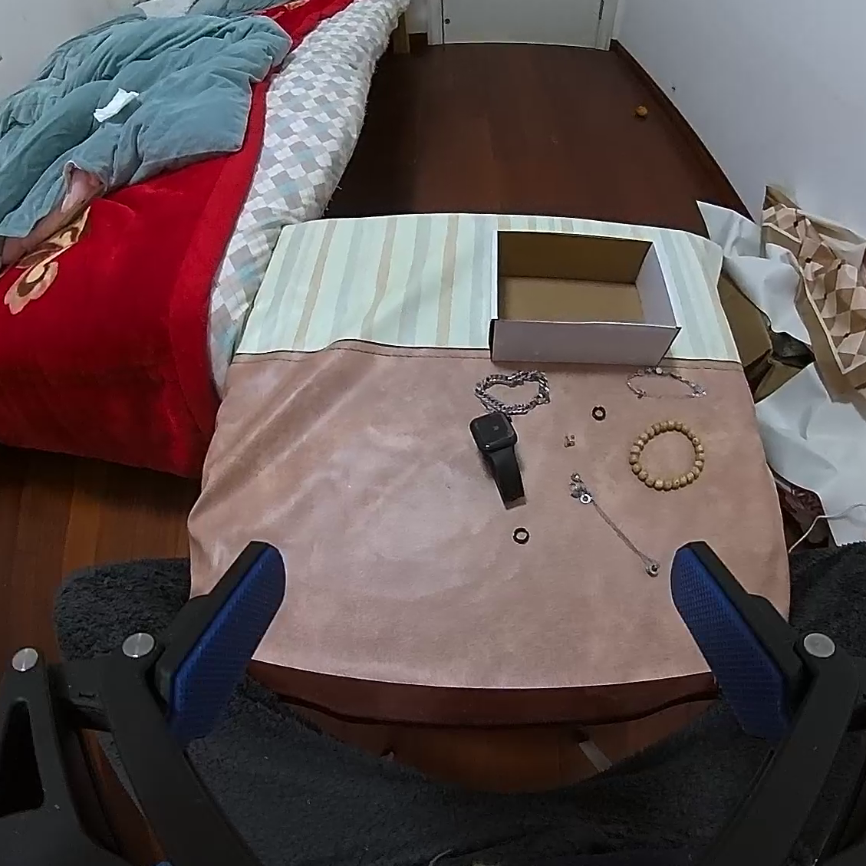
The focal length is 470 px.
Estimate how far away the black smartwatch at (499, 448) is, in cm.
40.7
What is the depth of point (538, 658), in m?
0.345
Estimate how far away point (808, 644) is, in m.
0.063
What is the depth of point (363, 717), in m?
0.323
